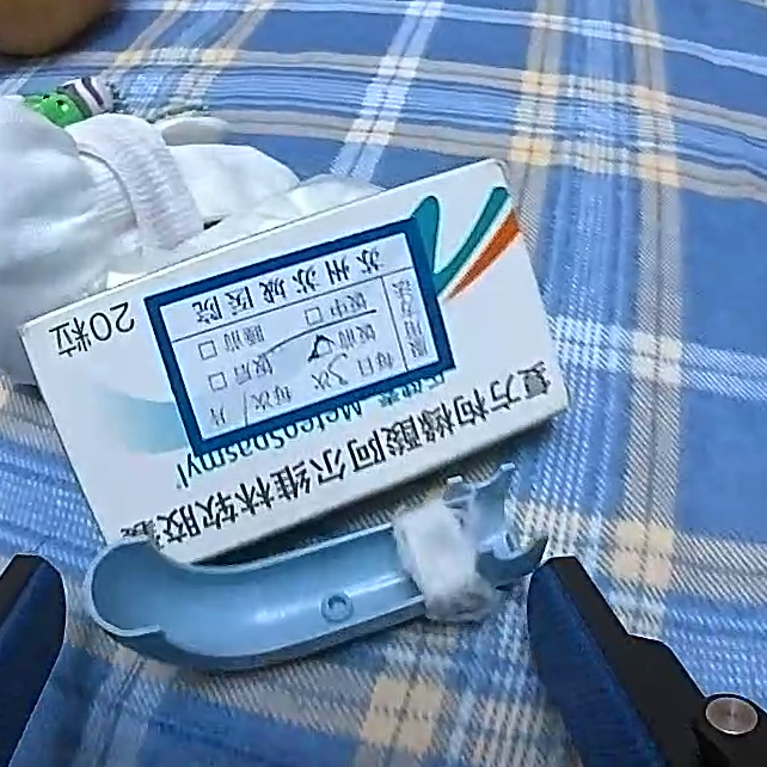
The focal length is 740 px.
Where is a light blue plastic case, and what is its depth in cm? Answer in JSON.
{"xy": [296, 600], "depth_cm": 12.4}
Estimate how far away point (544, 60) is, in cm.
22.6
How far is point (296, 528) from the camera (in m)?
0.134
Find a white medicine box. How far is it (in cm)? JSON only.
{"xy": [308, 367], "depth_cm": 12.3}
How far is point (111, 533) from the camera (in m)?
0.120
